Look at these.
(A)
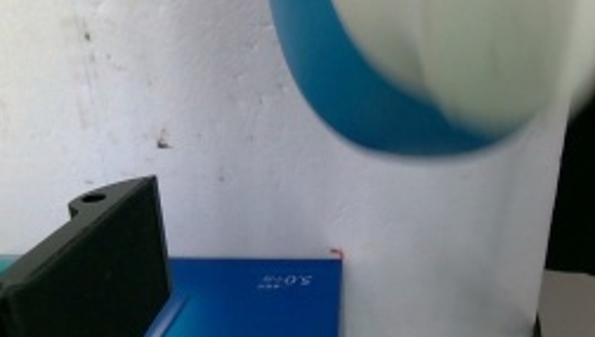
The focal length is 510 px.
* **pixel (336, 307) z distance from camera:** 29.7 centimeters
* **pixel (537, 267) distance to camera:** 34.0 centimeters
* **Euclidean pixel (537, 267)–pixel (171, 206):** 25.5 centimeters
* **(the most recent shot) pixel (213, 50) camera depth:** 31.6 centimeters
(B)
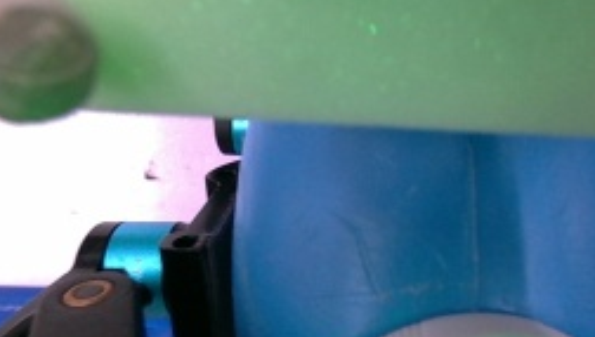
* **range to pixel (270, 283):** 7.0 centimeters
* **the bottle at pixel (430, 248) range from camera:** 6.4 centimeters
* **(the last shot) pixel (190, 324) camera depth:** 8.3 centimeters
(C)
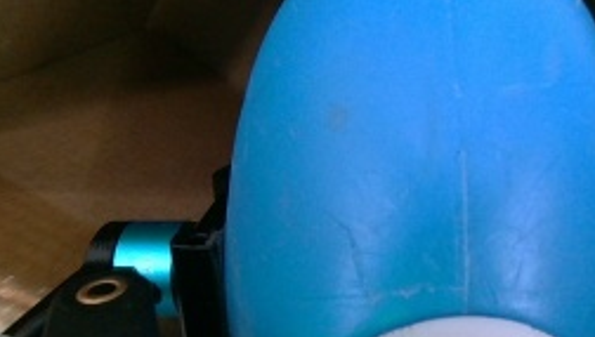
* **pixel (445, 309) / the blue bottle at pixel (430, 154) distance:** 2.0 centimeters
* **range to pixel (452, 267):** 6.1 centimeters
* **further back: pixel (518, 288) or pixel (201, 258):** pixel (201, 258)
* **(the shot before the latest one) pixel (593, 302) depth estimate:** 6.2 centimeters
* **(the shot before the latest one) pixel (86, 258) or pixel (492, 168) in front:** pixel (492, 168)
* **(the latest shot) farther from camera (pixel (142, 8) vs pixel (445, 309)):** pixel (142, 8)
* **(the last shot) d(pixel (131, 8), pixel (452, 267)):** 18.0 centimeters
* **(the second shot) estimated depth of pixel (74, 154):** 33.1 centimeters
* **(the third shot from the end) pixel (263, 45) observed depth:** 31.2 centimeters
